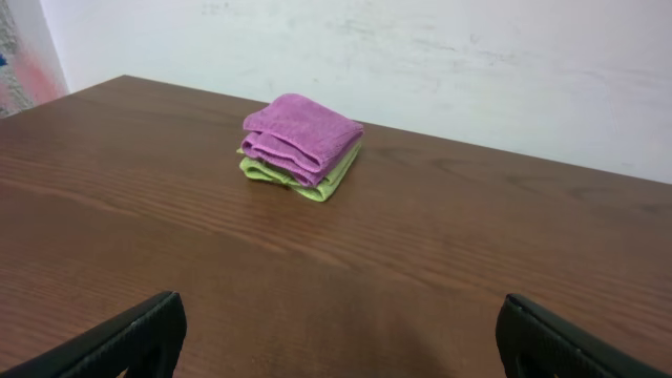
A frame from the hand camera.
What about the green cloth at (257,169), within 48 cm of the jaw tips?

Yes

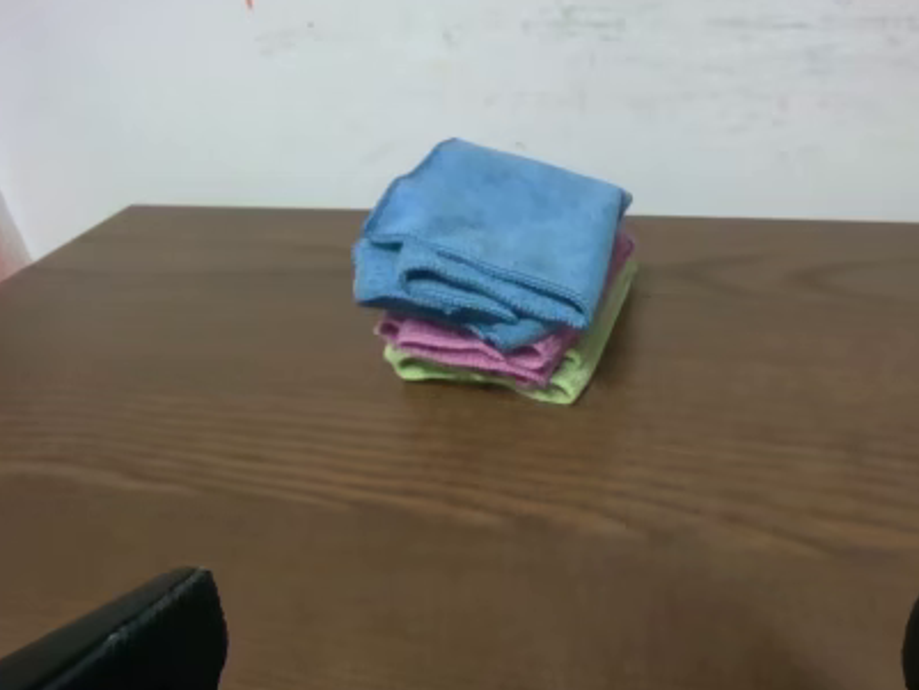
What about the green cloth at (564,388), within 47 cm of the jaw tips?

Yes

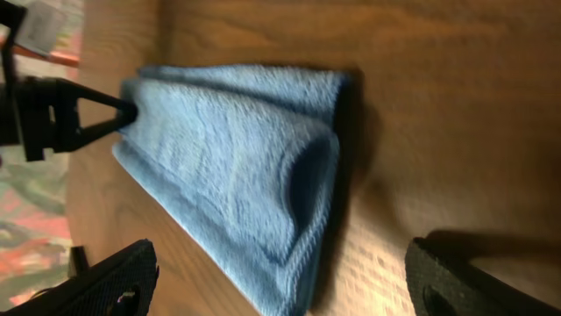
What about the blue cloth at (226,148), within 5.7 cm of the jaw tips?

No

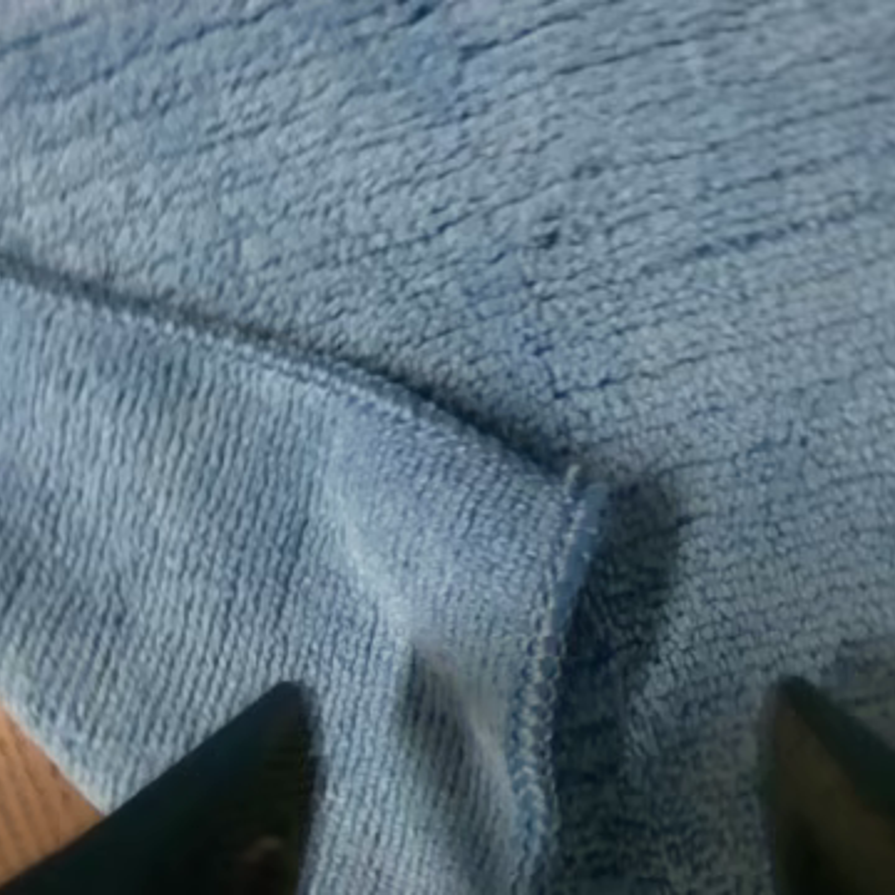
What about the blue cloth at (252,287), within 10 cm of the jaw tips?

Yes

